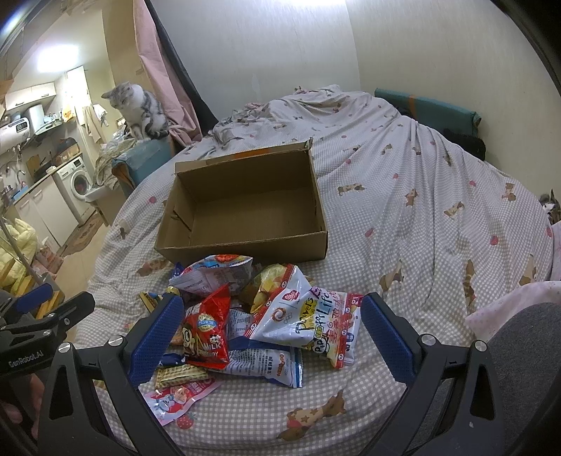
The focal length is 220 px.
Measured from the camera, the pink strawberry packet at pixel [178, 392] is 19.8 centimeters away.
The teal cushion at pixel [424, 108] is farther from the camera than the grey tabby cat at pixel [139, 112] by 20.5 centimeters.
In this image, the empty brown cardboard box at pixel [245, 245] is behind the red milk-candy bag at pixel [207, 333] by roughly 9.1 centimeters.
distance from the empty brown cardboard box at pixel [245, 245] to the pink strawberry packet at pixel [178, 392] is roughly 22.6 centimeters
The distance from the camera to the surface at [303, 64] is 133.5 centimeters.
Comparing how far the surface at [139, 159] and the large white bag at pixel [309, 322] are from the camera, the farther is the surface at [139, 159].
